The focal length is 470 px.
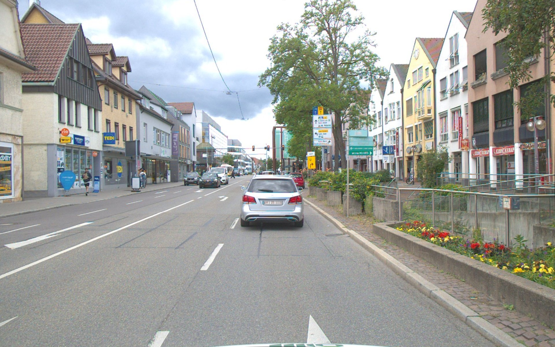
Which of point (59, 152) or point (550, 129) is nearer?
point (550, 129)

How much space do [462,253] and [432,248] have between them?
44cm

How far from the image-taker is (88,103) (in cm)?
3520

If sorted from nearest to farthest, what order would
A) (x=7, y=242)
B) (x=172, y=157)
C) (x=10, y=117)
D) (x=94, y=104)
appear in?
1. (x=7, y=242)
2. (x=10, y=117)
3. (x=94, y=104)
4. (x=172, y=157)

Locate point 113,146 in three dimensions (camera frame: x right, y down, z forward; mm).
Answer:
(-14781, -2002, 40923)

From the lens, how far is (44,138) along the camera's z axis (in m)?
29.3

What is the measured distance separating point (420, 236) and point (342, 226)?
4175mm

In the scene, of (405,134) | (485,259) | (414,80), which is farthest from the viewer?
(405,134)

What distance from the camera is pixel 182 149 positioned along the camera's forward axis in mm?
75134

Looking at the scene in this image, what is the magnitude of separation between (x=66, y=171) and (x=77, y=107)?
17.6 ft

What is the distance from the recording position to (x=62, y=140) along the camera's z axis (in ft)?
99.0

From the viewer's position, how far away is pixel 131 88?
4848 centimetres

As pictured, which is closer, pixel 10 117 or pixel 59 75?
pixel 10 117

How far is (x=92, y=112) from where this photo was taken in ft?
118

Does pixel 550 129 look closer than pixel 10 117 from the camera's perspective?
No

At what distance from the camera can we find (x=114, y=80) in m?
43.2

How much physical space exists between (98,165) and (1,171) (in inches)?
564

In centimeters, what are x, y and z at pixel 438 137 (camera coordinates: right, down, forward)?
(1652, -331, 4923)

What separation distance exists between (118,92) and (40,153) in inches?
577

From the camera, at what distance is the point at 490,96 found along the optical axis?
32.7m

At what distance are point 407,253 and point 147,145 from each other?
4769 centimetres

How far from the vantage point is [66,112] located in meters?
31.3

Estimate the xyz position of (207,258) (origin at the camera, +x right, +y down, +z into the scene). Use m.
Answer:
(-1.32, 1.49, 8.32)
